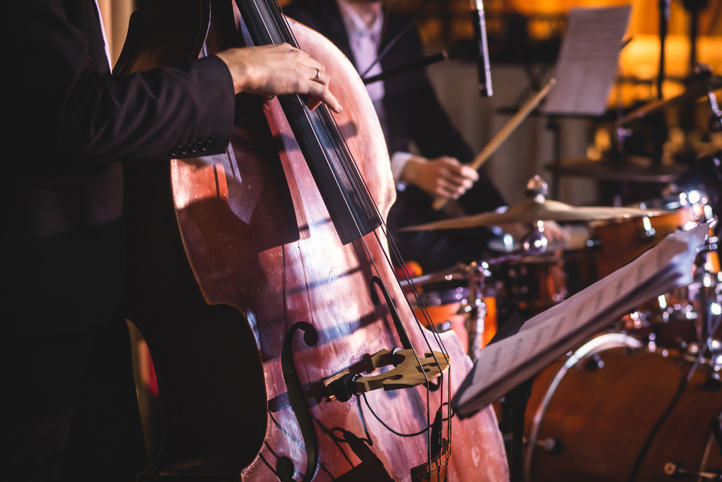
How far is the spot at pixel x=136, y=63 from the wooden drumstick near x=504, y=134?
87cm.
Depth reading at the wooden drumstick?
166cm.
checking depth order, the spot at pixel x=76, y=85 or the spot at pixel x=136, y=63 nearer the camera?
The spot at pixel x=76, y=85.
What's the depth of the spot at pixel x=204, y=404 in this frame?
98cm.
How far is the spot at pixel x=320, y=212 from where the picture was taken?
102cm.
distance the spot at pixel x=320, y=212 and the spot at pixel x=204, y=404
28cm.
